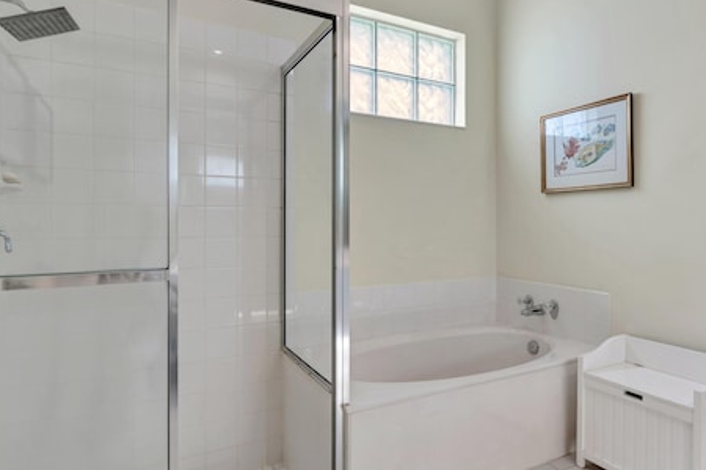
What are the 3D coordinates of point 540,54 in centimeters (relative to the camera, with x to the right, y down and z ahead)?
(116, -111, 263)

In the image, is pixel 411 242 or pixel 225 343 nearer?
pixel 225 343

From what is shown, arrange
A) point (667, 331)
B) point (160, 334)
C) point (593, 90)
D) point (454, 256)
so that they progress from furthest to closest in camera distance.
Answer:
point (454, 256) → point (593, 90) → point (667, 331) → point (160, 334)

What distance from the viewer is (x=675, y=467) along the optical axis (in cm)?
155

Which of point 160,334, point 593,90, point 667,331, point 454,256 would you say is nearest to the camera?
point 160,334

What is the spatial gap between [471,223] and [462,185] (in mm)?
260

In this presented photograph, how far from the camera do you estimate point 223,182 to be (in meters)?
2.28

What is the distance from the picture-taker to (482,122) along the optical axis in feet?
9.68

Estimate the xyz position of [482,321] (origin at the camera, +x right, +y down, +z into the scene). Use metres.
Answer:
(0.89, 0.59, 2.94)

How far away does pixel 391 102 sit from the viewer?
2755 millimetres

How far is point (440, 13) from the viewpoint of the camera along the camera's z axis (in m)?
2.80

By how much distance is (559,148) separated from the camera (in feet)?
8.20

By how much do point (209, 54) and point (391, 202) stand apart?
1205mm

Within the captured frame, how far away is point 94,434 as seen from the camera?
1609mm

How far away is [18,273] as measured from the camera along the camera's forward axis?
4.63 ft

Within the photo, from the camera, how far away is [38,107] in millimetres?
1549

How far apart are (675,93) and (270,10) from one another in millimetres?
1894

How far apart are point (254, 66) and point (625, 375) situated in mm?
2313

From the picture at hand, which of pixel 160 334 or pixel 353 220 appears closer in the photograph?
pixel 160 334

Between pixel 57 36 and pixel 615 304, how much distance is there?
263 cm

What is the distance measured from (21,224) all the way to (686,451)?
2.38m

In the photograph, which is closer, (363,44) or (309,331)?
(309,331)

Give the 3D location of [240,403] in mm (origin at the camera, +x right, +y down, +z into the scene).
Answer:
(-546, 849, 2325)
